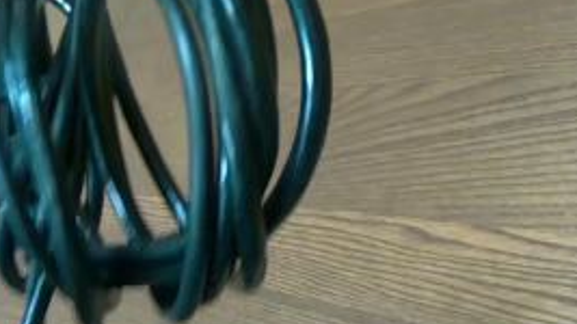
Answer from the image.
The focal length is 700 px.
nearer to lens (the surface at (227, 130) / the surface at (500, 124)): The surface at (227, 130).
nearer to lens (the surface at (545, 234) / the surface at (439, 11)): The surface at (545, 234).
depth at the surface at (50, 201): 5.1 in.
